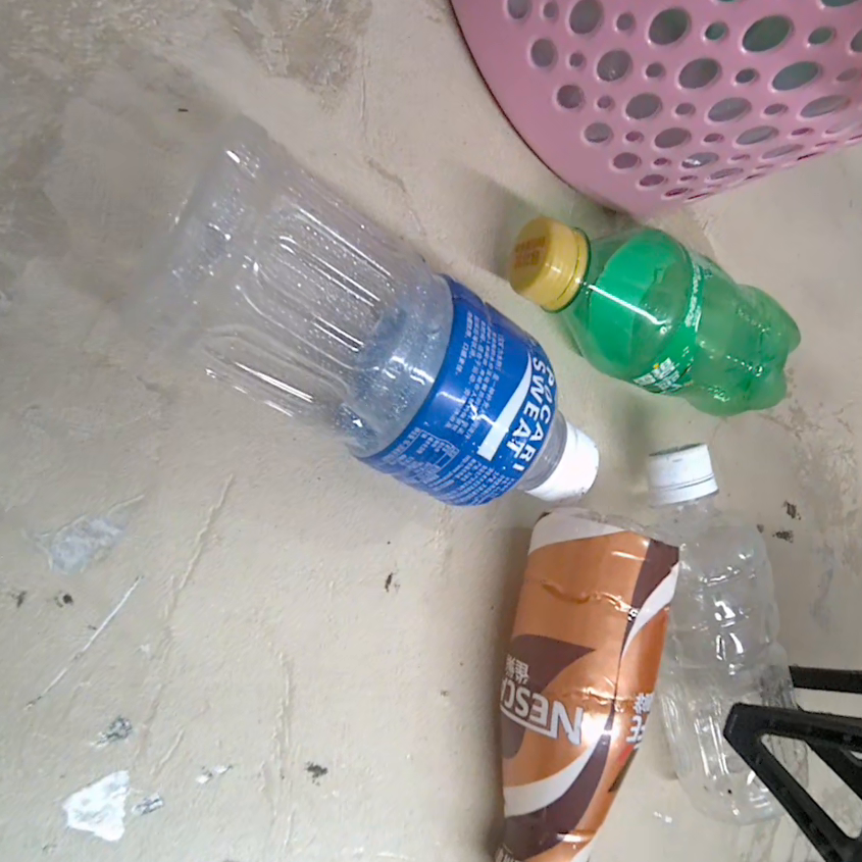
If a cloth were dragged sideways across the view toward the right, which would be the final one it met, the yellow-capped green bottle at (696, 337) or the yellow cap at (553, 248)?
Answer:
the yellow-capped green bottle
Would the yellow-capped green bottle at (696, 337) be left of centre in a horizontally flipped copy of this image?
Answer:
yes
